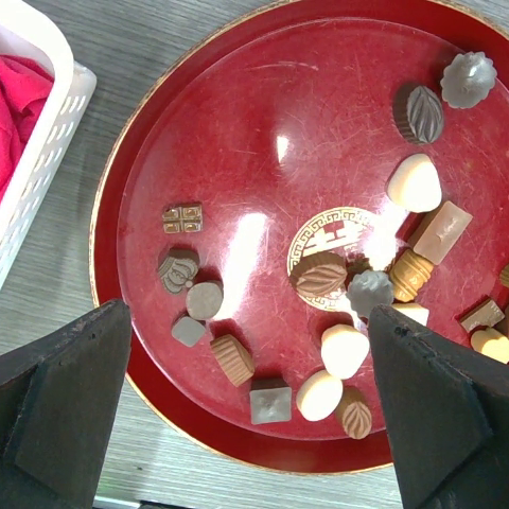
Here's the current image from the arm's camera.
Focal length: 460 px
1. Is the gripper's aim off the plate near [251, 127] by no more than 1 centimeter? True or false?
false
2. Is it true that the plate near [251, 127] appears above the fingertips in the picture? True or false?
True.
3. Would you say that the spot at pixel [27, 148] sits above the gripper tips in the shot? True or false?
True.
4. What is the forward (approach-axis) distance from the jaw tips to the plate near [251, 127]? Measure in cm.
About 14.4 centimeters along the axis.
